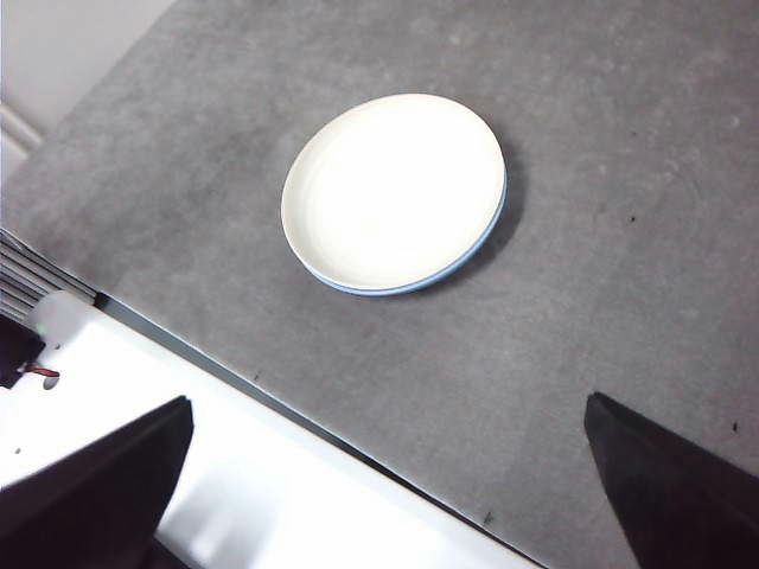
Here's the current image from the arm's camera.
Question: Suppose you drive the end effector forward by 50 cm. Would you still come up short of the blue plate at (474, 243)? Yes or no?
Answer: no

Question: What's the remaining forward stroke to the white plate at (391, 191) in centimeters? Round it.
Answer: 39

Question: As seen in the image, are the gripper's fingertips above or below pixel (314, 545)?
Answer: above

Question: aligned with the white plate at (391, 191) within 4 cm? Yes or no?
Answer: yes

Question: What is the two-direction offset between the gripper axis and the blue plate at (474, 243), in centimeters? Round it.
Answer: 7 right, then 5 down

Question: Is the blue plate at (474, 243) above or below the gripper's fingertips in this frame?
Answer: above

